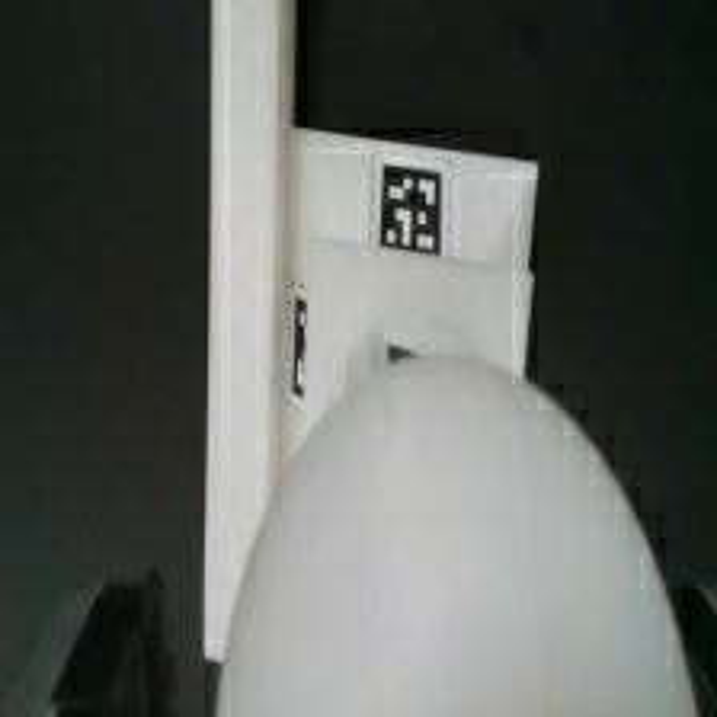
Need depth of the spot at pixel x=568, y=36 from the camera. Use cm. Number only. 17.8
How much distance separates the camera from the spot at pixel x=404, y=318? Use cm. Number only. 12.6
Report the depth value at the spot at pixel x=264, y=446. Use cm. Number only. 16.9
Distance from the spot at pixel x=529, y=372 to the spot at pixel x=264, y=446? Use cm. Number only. 10.1
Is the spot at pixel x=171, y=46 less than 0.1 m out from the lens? No
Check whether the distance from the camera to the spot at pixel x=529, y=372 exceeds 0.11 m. Yes
